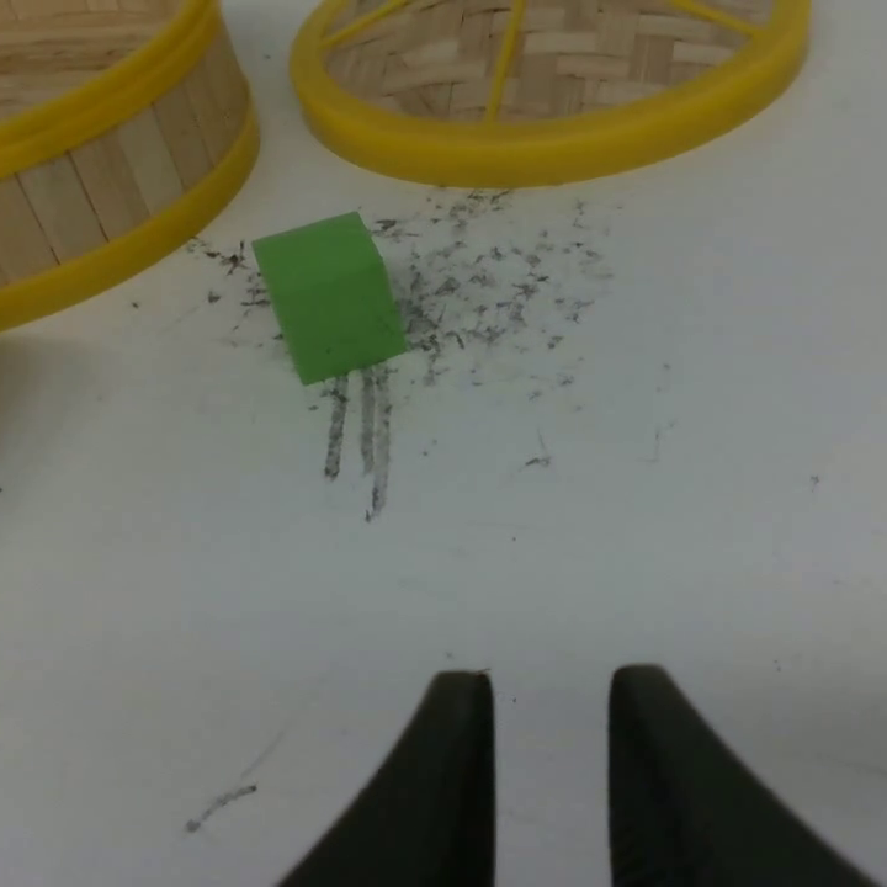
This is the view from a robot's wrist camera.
Q1. Where in the image can you see the green cube? Don't guess: give n/a if it isn't shown.
A1. [332, 297]

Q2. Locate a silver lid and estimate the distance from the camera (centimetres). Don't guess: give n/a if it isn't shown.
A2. n/a

Q3. Locate the lid and estimate the distance from the camera (centimetres). Don't guess: give n/a if it isn't shown.
A3. [551, 75], 43 cm

